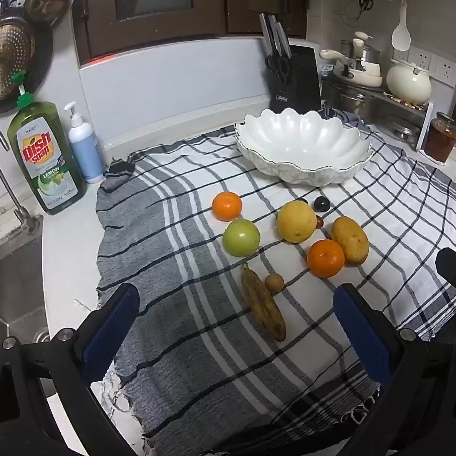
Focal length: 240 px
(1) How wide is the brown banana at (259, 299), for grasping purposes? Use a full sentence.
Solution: The width of the brown banana at (259, 299) is 1.0 inches.
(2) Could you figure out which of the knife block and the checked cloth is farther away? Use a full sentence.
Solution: Checking the knife block against the checked cloth, the farther from the camera turns out to be the knife block.
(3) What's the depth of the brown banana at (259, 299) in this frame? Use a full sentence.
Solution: The camera sees the brown banana at (259, 299) at a depth of 9.5 inches.
